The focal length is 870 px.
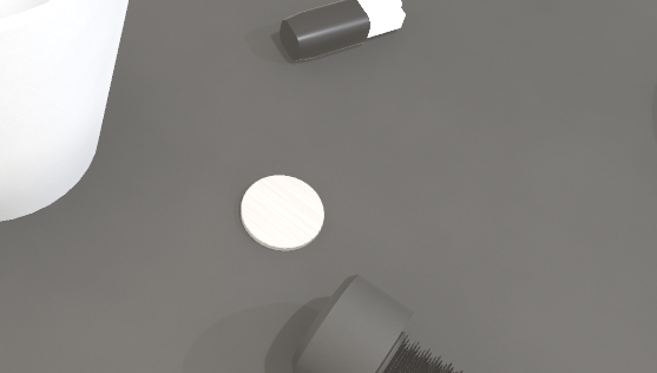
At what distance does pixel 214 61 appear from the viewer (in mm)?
284

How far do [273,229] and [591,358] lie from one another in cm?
10.0

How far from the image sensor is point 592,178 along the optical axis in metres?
0.289

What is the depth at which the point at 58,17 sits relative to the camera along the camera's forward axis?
0.169 m

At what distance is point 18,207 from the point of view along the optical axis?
23.6 centimetres

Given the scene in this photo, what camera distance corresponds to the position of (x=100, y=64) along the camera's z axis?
8.04 inches

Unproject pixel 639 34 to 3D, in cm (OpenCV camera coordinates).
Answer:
(11.9, -5.8, 33.0)

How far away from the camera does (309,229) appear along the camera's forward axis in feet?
0.839

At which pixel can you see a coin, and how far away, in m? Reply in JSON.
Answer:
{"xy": [282, 213], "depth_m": 0.257}

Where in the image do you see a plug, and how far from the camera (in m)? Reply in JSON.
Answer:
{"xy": [340, 25], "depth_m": 0.286}

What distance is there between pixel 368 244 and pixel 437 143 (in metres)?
0.046

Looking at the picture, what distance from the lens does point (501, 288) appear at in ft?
0.853

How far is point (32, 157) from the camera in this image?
0.214 m

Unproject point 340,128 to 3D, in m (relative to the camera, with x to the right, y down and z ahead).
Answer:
(0.004, -0.019, 0.280)
